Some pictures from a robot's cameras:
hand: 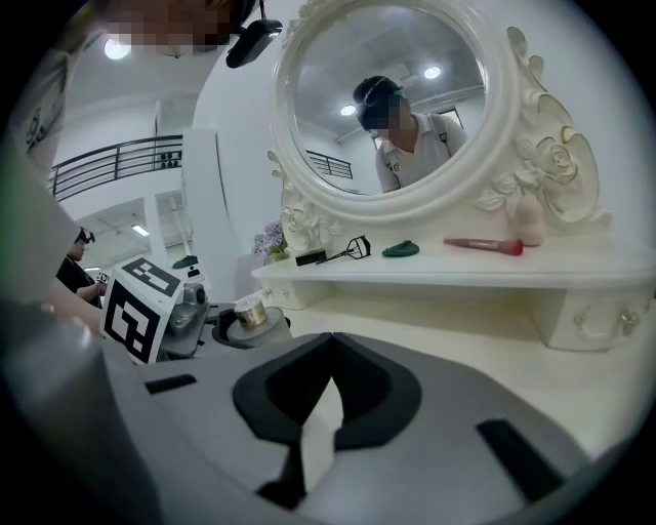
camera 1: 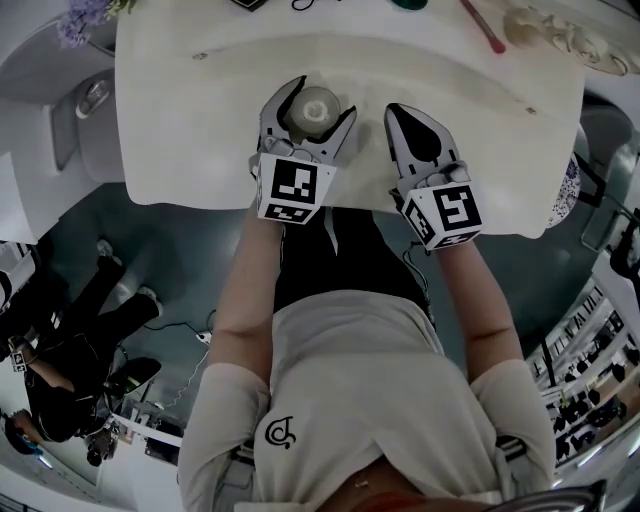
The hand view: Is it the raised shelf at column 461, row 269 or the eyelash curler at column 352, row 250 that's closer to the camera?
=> Out of the raised shelf at column 461, row 269 and the eyelash curler at column 352, row 250, closest to the camera is the raised shelf.
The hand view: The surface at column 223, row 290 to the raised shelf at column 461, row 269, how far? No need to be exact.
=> The surface at column 223, row 290 and the raised shelf at column 461, row 269 are 1.17m apart.
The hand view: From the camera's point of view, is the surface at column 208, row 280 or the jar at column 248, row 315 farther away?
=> Looking at the jar at column 248, row 315 and the surface at column 208, row 280, the one further back is the surface at column 208, row 280.
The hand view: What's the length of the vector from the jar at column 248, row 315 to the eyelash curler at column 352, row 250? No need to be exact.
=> The actual distance between the jar at column 248, row 315 and the eyelash curler at column 352, row 250 is close to 0.18m.
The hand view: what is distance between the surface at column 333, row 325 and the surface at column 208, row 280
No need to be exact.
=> Straight-line distance, the surface at column 333, row 325 to the surface at column 208, row 280: 1.00m.
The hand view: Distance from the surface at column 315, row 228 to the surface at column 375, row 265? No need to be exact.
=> The real-world distance between the surface at column 375, row 265 and the surface at column 315, row 228 is approximately 0.21m.
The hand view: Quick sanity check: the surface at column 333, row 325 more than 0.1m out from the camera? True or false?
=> true
